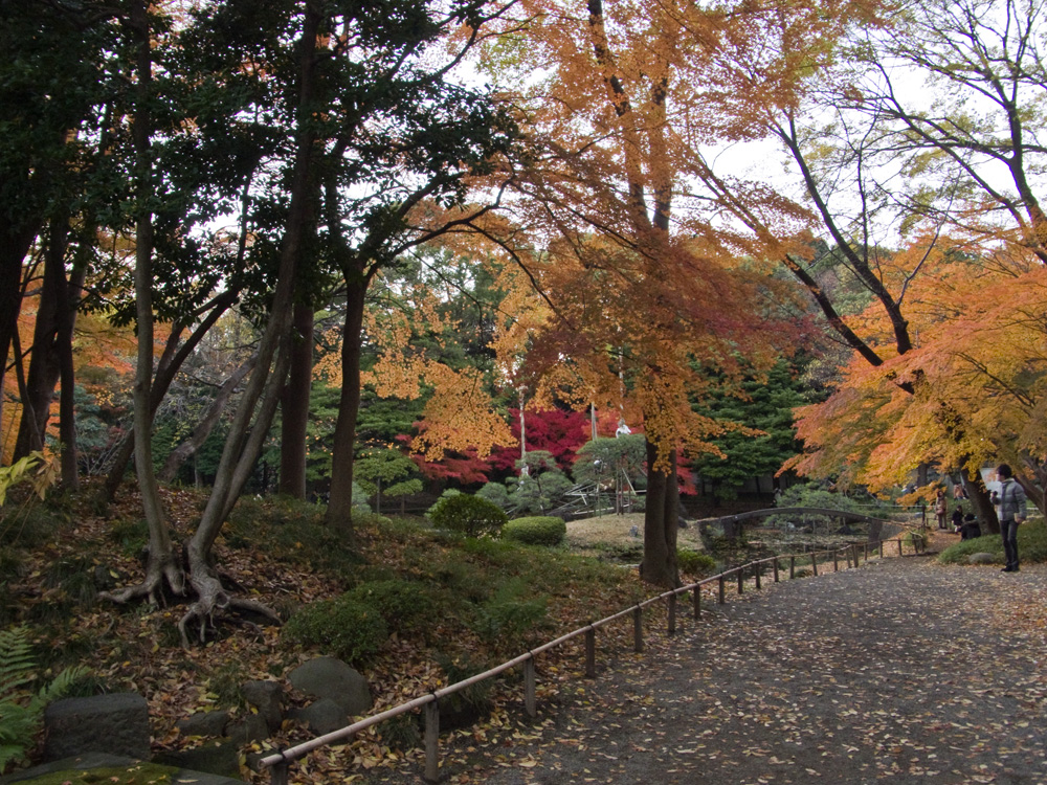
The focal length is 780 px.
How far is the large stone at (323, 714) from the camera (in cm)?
512.1
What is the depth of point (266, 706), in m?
4.977
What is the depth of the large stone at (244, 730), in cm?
472.3
